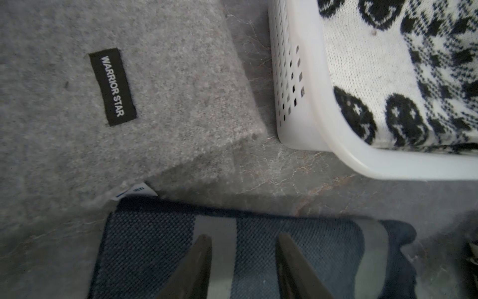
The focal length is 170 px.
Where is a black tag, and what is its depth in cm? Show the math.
Pixel: (112, 86)
Edge pixels: (103, 49), (123, 122)
Apparent size = √((123 − 103)² + (122 − 49)²) = 76 px
Actual size ≈ 4.9 cm
Depth = focal length × actual size / apparent size = 170 × 4.9 / 76 = 11.0 cm
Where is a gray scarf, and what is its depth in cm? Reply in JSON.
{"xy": [168, 108], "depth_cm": 11.2}
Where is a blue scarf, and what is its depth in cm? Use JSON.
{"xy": [150, 253], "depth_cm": 11.2}
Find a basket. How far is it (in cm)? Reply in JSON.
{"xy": [292, 77], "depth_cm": 13.4}
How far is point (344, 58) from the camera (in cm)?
17.2
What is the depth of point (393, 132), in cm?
16.6
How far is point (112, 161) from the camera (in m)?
0.10
